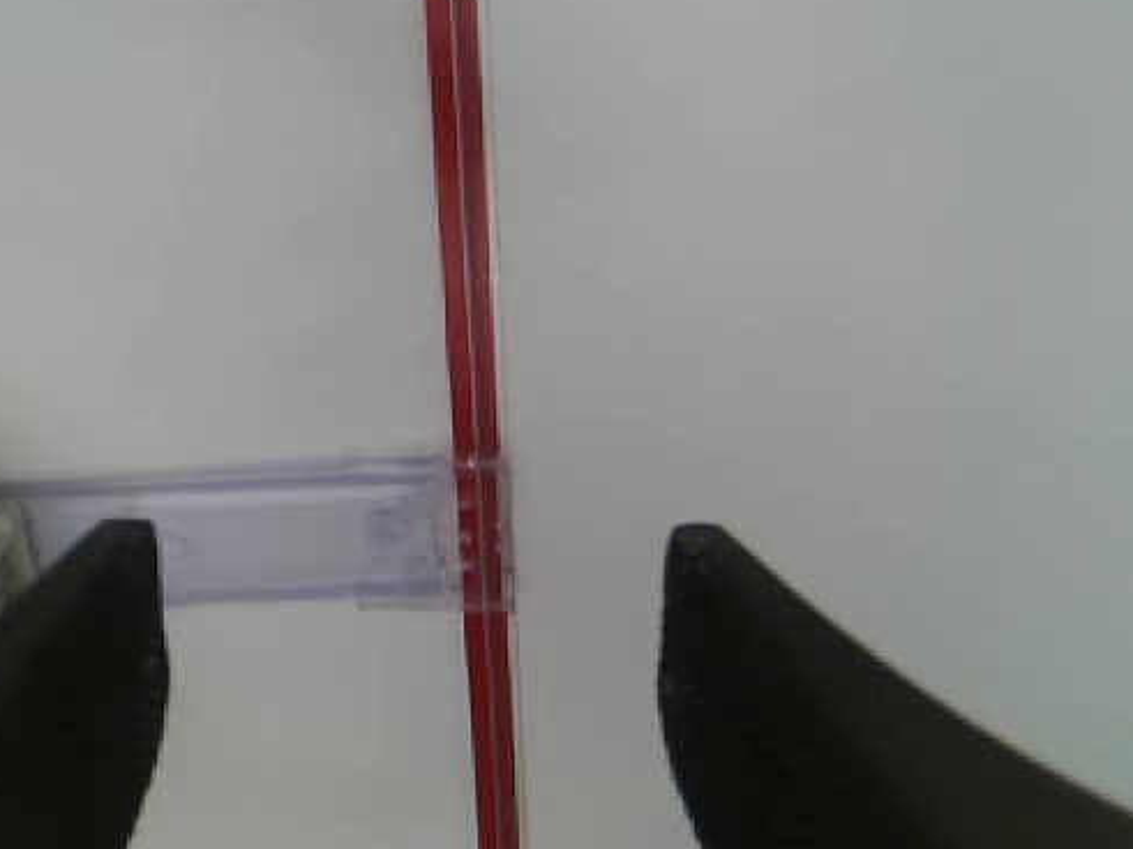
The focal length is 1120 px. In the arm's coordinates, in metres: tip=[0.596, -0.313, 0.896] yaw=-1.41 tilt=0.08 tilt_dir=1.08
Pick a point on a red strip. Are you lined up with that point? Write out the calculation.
Red strip: at (467, 361)
Spot straight below the gripper: (447, 262)
Error right in the picture ≈ 0.005 m
Error up in the picture ≈ -0.022 m
Picture right, in the arm's axes = (cos(yaw), sin(yaw)) = (cos(-1.41), sin(-1.41)) = (0.160, -0.987)
Picture up, in the arm's axes = (-sin(yaw), cos(yaw)) = (0.987, 0.160)
Move = error right × picture right + error up × picture up = 0.005 × (0.160, -0.987) + (-0.022) × (0.987, 0.160) = (-0.021, -0.008) m
Target = tip + move = (0.596, -0.313) + (-0.021, -0.008) = (0.575, -0.321) m
Length of the move = √((-0.021)² + (-0.008)²) = 0.022 m
Lined up (within 0.02 m)? 0.022 ≥ 0.02, so no
